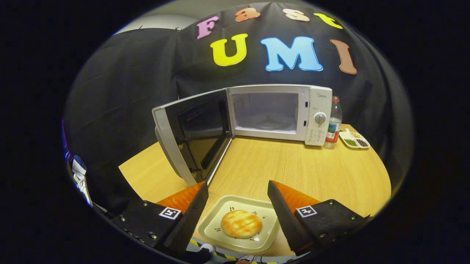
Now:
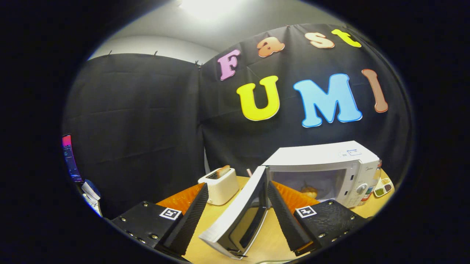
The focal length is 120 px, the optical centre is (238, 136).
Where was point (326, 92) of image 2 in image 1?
[289, 47]
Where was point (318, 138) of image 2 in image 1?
[279, 80]
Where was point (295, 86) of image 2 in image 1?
[262, 41]
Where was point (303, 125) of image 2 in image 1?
[266, 69]
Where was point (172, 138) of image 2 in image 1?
[149, 89]
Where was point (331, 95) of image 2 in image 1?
[294, 49]
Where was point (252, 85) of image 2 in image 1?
[225, 40]
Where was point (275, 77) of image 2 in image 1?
[245, 35]
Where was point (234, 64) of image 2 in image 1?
[211, 27]
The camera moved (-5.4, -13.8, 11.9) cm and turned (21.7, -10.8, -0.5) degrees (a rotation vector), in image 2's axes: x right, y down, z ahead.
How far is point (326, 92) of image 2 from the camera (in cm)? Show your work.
In image 1: (289, 47)
Lens distortion: too large to triangulate
Depth by eye ≈ 47.3 cm
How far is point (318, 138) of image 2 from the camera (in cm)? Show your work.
In image 1: (279, 80)
Lens distortion: too large to triangulate
Depth by eye ≈ 55.0 cm
